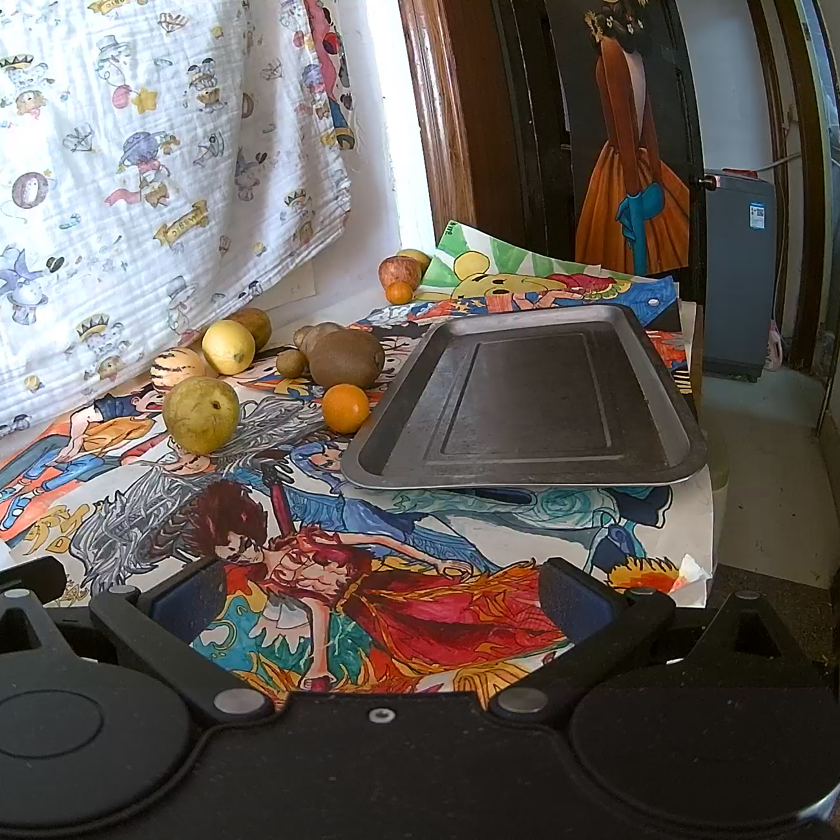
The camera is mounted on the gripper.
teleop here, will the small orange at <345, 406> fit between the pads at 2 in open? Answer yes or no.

yes

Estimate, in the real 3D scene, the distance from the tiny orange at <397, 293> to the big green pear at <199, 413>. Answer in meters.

0.403 m

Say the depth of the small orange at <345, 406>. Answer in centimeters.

32.2 cm

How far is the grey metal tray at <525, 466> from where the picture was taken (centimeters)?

26.0 cm

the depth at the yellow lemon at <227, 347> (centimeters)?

45.6 cm

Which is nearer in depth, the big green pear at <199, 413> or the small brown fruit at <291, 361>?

the big green pear

